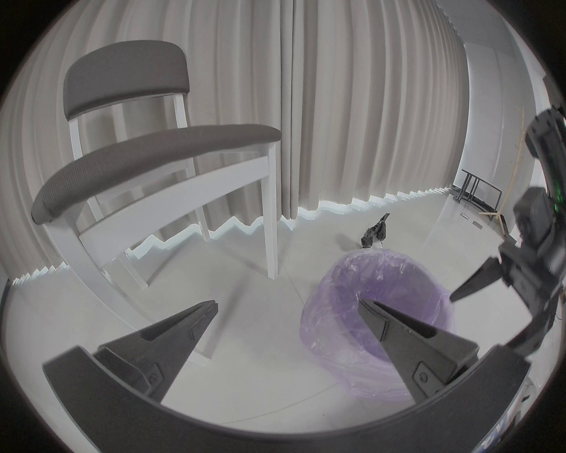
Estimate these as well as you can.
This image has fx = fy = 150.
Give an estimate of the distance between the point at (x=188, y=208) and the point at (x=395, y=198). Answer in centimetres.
Close to 151.8 cm.

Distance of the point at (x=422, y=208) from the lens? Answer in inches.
39.2 in.

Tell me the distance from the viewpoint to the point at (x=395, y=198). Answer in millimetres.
Maybe 1157 mm.

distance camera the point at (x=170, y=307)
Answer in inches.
About 15.3 in from the camera.

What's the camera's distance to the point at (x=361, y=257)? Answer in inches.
Around 11.0 in.

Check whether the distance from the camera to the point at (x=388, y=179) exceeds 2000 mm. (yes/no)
no

